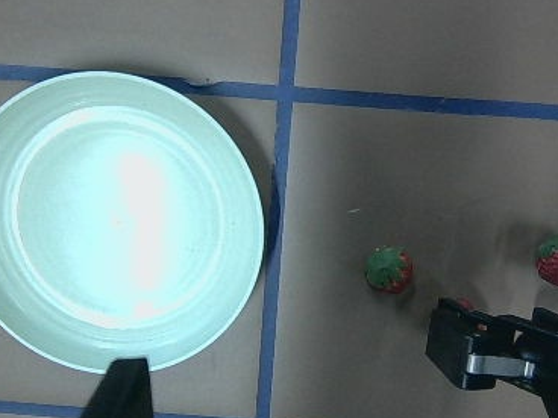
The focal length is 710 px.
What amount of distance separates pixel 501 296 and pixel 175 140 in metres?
0.239

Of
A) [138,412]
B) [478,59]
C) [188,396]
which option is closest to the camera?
[138,412]

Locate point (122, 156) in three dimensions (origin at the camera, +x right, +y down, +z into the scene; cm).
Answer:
(-10.0, -3.3, 45.7)

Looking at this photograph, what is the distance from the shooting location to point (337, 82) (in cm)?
44.4

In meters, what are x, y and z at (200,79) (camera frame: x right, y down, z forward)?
(-0.049, -0.082, 0.449)

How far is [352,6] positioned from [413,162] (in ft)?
0.345

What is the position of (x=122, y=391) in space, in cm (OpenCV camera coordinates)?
(-2.8, 3.3, 12.9)

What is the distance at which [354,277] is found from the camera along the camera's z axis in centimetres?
47.4

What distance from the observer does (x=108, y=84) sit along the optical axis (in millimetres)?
435

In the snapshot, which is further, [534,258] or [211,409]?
[211,409]

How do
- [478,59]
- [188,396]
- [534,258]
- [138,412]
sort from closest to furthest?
[138,412]
[478,59]
[534,258]
[188,396]

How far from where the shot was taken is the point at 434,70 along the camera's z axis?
17.26 inches

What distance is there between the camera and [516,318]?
0.361m

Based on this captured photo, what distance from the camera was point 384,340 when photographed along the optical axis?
48.4 cm

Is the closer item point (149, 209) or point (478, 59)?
point (478, 59)

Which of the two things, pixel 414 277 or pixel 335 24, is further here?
pixel 414 277

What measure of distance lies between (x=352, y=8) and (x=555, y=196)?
178mm

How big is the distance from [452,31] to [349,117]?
8.2 centimetres

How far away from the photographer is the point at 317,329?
1.590ft

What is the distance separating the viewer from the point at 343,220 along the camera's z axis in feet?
1.525

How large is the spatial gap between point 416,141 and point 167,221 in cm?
16.9

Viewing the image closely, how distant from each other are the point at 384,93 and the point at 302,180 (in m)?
0.077

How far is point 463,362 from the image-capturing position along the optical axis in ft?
1.099
